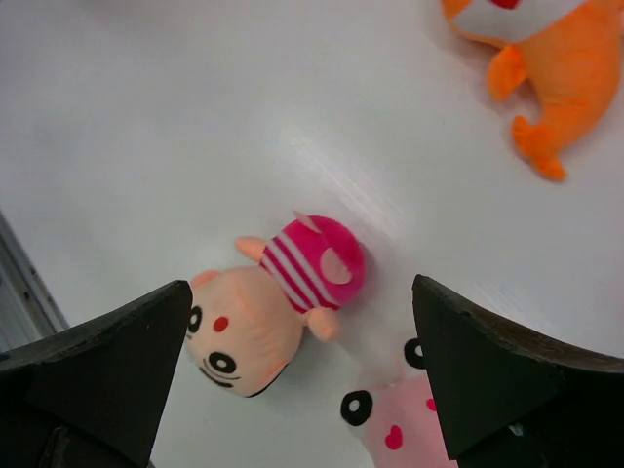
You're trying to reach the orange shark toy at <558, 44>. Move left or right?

The orange shark toy at <558, 44>? right.

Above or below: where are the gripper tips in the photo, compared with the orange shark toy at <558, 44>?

In the photo, the gripper tips are below the orange shark toy at <558, 44>.

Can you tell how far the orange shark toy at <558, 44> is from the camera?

Roughly 287 millimeters.

